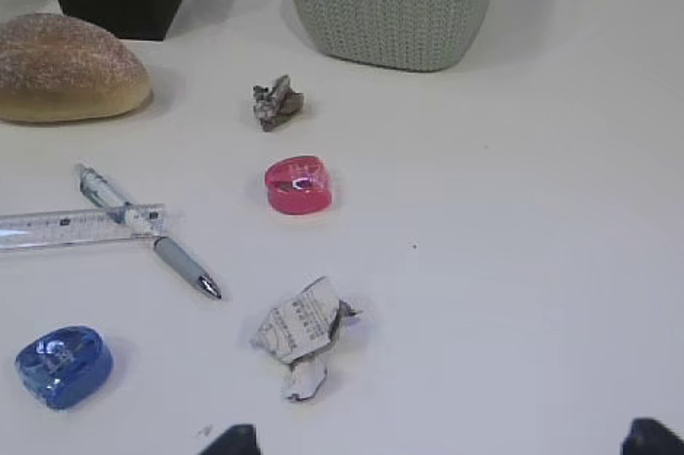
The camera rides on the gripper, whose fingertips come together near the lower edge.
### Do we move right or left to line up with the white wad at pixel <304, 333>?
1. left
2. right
1

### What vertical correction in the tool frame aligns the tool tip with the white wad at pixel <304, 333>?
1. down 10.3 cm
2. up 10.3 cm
1

